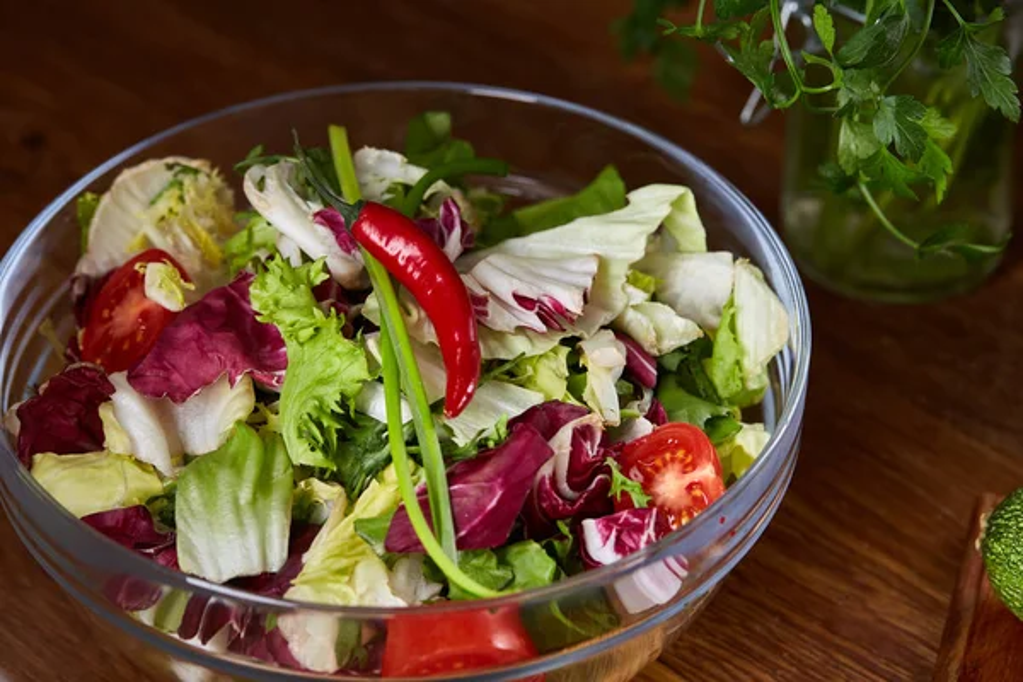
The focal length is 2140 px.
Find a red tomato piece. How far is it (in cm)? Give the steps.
Pixel: (125, 316)
Edge pixels: (101, 365), (159, 249)
Size in pixels = √((159 - 101)² + (365 - 249)²) = 130 px
True size ≈ 3.7 cm
Depth = focal length × true size / size in pixels = 2140 × 3.7 / 130 = 60.9 cm
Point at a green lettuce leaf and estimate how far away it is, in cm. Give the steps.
Pixel: (606, 246)
Edge pixels: (481, 335), (694, 207)
Size in pixels = √((694 - 481)² + (335 - 207)²) = 249 px
True size ≈ 7.3 cm
Depth = focal length × true size / size in pixels = 2140 × 7.3 / 249 = 62.7 cm
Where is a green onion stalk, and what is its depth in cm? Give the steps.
Pixel: (411, 386)
Edge pixels: (340, 127), (449, 580)
Size in pixels = √((449 - 340)² + (580 - 127)²) = 466 px
True size ≈ 12.2 cm
Depth = focal length × true size / size in pixels = 2140 × 12.2 / 466 = 56.0 cm
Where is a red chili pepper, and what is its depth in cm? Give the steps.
Pixel: (428, 292)
Edge pixels: (377, 203), (474, 391)
Size in pixels = √((474 - 377)² + (391 - 203)²) = 212 px
True size ≈ 5.7 cm
Depth = focal length × true size / size in pixels = 2140 × 5.7 / 212 = 57.5 cm
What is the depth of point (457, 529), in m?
0.543
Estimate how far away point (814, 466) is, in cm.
67.7
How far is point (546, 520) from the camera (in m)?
0.566
